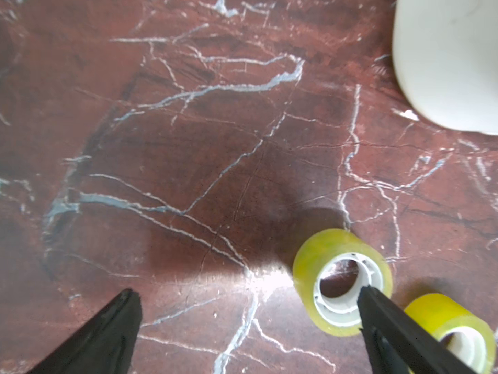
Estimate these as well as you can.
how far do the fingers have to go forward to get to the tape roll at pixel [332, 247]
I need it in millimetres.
22 millimeters.
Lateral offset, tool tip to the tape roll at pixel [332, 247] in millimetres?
Right by 41 millimeters.
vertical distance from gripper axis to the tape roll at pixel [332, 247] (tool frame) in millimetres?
Up by 4 millimeters.
